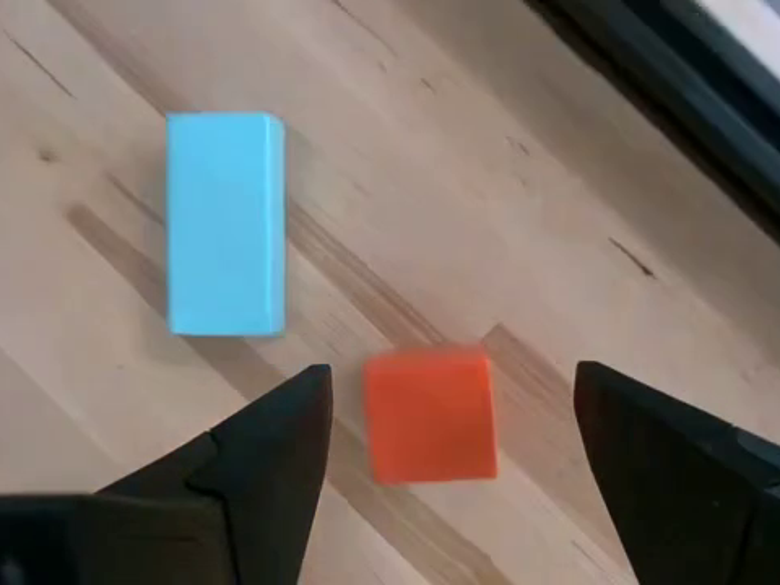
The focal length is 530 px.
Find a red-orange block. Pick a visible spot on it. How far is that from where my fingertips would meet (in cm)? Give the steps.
Where the fingertips would meet: at (462, 382), depth ≈ 10.9 cm
Red-orange block: at (426, 384), depth ≈ 12.6 cm
Forward = object depth − fingertip depth = 12.6 − 10.9 = 1.7 cm
Right of the fingertips ≈ -0.7 cm
Down from the fingertips ≈ 0.3 cm
Total distance = √(forward² + right² + down²) = √(1.7² + (-0.7)² + 0.3²) = 1.9 cm
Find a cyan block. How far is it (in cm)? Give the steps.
Position in the image: (225, 189)
Opposite edges: (225, 112), (225, 335)
Size in the image = 335 − 112 = 223 px
Physical size ≈ 6.0 cm
Depth = focal length × physical size ÷ size in the image = 530 × 6.0 ÷ 223 = 14.3 cm
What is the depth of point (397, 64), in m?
0.15
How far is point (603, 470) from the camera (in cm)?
9.4
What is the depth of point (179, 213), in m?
0.14
